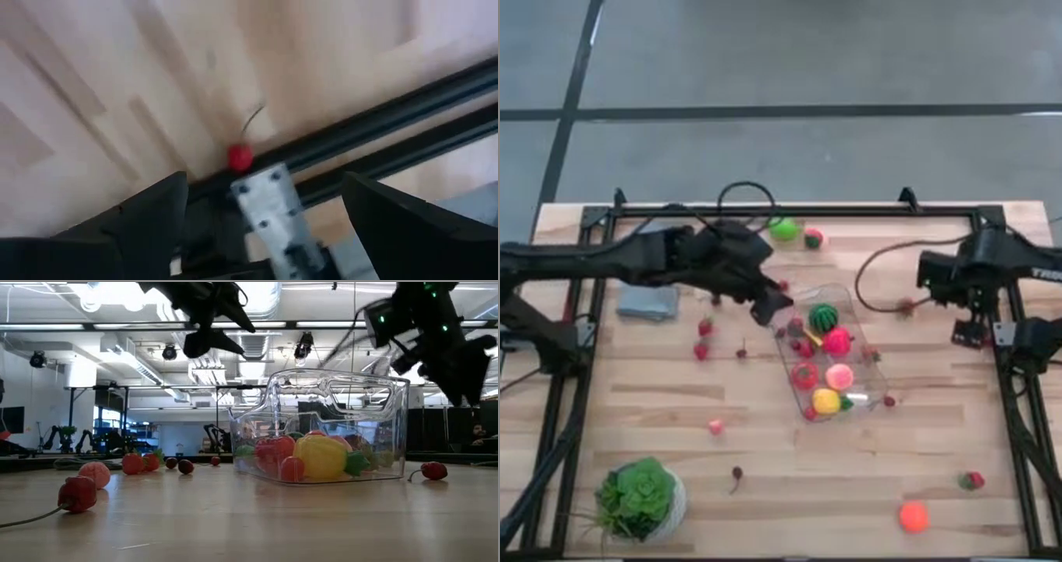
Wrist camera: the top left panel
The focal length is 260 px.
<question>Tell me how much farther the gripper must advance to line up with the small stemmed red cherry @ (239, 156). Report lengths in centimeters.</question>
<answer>10.4 centimeters</answer>
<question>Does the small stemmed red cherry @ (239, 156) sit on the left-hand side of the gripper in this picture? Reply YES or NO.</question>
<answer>YES</answer>
